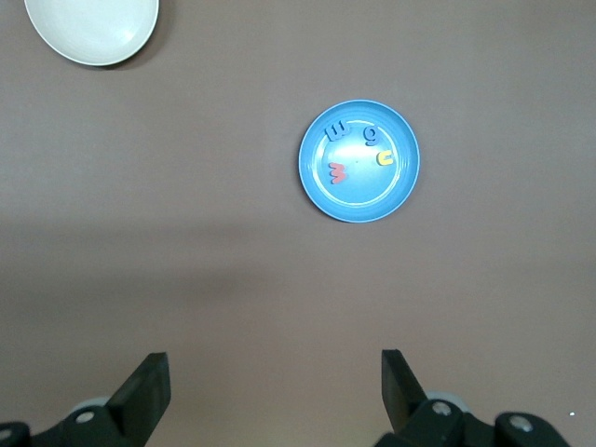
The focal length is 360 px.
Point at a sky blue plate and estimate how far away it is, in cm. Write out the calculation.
Location: (358, 158)
Edge pixels: (359, 100), (359, 222)
Size in pixels = 222 − 100 = 122 px
Actual size ≈ 19.7 cm
Distance = focal length × actual size ÷ size in pixels = 360 × 19.7 ÷ 122 = 58.1 cm
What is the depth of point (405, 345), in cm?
64.7
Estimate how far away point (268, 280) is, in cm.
62.6
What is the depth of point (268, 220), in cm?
61.4
